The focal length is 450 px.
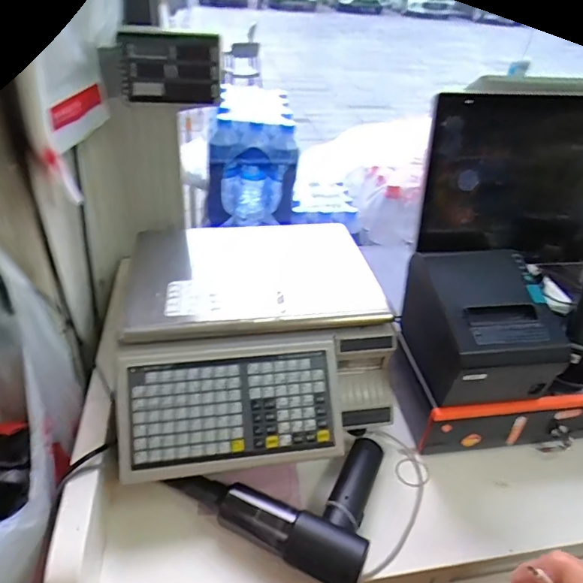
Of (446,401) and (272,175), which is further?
(272,175)

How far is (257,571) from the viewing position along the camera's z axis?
529 mm

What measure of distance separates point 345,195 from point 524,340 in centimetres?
63.0

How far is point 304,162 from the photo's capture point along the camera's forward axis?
1.328 metres

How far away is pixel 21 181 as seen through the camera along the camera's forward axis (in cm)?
48.1

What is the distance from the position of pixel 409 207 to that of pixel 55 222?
80.2 centimetres

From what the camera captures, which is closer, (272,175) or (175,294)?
(175,294)

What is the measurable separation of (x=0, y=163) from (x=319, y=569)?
21.42 inches

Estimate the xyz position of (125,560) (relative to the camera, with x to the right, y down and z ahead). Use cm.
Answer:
(-19.1, 30.9, 52.1)

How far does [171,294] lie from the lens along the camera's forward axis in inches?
23.81

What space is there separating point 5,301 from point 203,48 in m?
0.407

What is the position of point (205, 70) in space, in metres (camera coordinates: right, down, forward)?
(-0.119, -0.306, 0.630)

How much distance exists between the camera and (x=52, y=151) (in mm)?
430

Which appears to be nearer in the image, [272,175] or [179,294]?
[179,294]

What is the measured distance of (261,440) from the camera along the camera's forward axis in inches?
21.53

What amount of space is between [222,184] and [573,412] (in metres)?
0.708

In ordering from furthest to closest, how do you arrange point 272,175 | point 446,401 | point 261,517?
point 272,175, point 446,401, point 261,517

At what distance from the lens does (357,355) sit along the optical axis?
0.615 metres

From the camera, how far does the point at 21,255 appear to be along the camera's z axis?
51.6cm

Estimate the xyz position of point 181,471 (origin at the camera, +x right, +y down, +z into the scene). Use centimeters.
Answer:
(-12.9, 21.2, 53.4)

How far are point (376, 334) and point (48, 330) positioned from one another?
41.6 centimetres

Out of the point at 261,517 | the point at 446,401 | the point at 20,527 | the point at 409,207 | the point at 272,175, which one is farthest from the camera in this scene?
the point at 409,207

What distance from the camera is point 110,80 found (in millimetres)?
634
